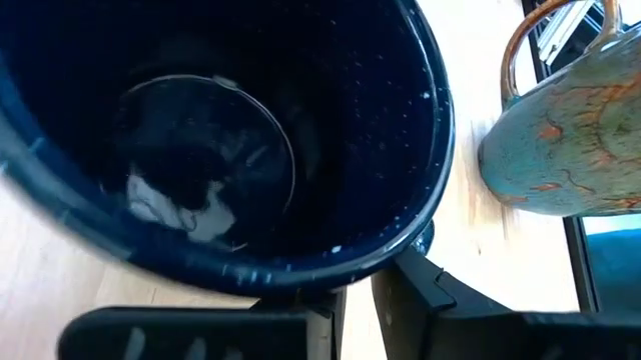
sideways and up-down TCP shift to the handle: 6.3 in to the right, then 3.0 in up
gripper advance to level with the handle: 4.5 in
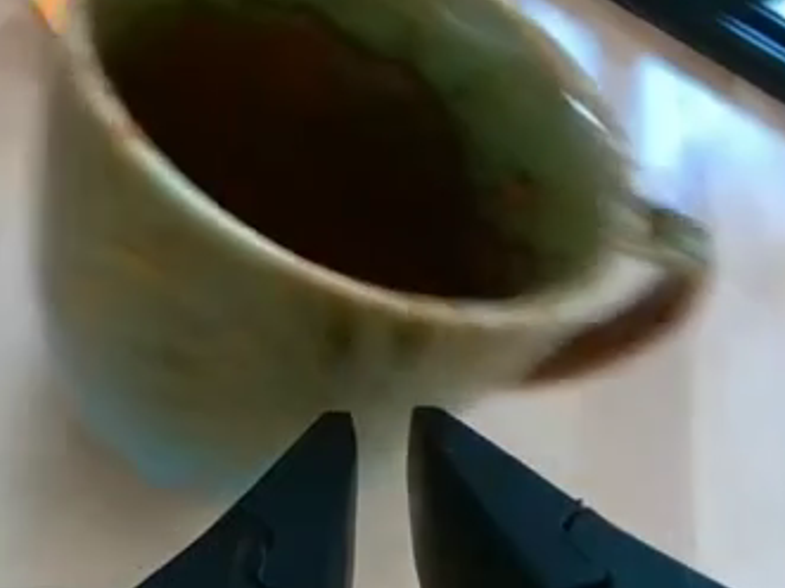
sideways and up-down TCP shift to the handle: 2.4 in to the right, then 0.7 in up
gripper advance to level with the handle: 1.9 in
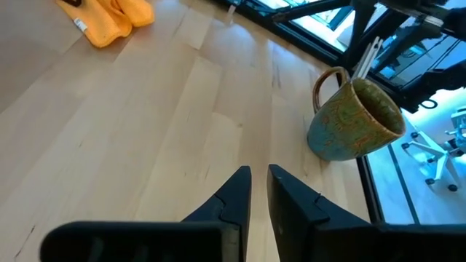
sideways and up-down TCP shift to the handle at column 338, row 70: 5.9 in to the right, then 0.9 in up
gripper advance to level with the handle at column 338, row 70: 11.1 in
